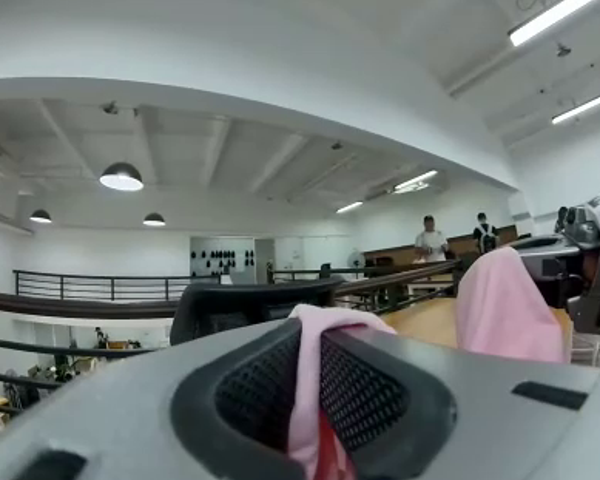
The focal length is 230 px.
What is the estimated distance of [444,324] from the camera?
3.758 ft

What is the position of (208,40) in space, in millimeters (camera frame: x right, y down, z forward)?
(-686, -1438, 1270)

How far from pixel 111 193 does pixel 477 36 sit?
8622mm

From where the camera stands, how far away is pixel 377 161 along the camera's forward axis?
5.598 metres

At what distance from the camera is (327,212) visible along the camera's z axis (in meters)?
7.431

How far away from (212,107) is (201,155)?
166.51 inches

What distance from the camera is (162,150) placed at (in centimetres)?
457.0

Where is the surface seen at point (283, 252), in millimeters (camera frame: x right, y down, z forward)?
(-496, 368, 6829)

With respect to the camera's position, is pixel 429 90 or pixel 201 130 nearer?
pixel 429 90

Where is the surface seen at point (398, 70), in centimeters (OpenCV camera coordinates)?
(127.7, -213.7, 234.9)

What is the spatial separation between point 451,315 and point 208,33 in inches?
102.35

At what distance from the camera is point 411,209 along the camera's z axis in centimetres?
621.5

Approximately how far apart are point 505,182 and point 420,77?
2782 millimetres

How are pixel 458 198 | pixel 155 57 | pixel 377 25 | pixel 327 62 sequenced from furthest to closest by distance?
pixel 458 198 → pixel 377 25 → pixel 327 62 → pixel 155 57

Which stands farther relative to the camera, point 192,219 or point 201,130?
point 192,219

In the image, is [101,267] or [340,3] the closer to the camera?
[340,3]

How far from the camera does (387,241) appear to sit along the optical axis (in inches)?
265.25

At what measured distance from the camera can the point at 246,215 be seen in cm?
715.4

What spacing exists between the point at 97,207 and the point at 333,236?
23.048 feet

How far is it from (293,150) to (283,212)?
110.18 inches

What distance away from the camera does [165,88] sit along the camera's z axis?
1.121 metres

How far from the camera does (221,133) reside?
4.175 m

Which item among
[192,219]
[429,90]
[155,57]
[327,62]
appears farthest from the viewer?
[192,219]
